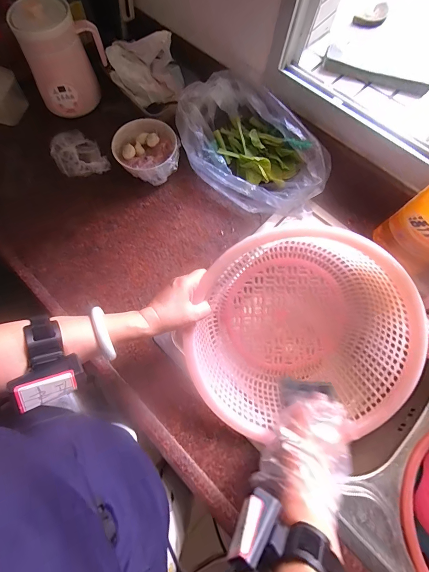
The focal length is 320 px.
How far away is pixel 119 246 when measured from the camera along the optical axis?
0.57 meters

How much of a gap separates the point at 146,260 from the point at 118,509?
36.2cm

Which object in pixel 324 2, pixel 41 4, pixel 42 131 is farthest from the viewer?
pixel 42 131

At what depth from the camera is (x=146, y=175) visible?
1.907 ft

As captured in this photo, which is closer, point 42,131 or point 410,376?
point 410,376

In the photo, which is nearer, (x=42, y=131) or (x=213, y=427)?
(x=213, y=427)

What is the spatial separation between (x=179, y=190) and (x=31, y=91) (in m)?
0.37

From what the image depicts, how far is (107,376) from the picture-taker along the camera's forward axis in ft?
1.67

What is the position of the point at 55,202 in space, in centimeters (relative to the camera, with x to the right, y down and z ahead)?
(-31.5, -16.7, 59.2)

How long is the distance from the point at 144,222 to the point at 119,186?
101 millimetres

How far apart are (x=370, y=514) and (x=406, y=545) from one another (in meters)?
0.07

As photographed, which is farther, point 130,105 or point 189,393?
point 130,105

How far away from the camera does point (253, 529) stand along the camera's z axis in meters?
0.35

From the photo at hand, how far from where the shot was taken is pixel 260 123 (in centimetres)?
62.7

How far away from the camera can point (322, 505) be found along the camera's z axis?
1.263ft

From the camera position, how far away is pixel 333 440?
0.44 m

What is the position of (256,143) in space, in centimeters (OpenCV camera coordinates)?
(7.8, -27.3, 59.0)

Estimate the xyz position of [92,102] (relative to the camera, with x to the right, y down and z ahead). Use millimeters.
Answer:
(-273, -409, 650)

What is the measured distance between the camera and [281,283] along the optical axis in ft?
1.82

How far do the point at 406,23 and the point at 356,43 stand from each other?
0.12m

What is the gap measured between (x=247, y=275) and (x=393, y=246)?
269 millimetres

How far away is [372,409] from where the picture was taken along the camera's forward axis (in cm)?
49.7

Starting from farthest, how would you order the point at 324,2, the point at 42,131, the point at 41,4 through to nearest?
the point at 42,131
the point at 324,2
the point at 41,4
